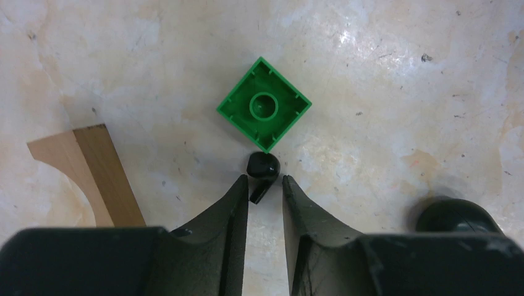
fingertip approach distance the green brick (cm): 1.6
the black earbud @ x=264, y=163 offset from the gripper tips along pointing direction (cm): 0.5
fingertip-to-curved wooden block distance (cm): 9.4
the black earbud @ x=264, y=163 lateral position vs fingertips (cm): 0.1 to the left
